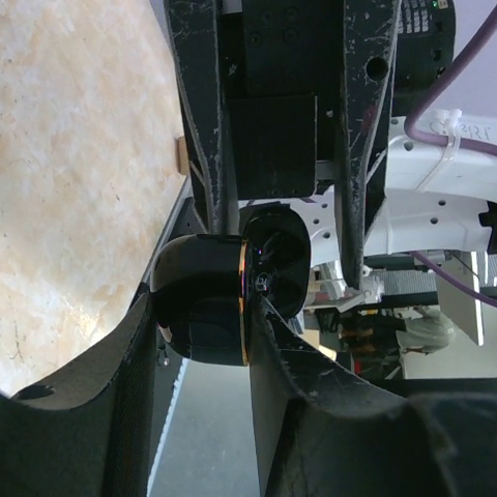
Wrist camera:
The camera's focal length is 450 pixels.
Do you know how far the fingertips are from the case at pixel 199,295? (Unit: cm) 2.2
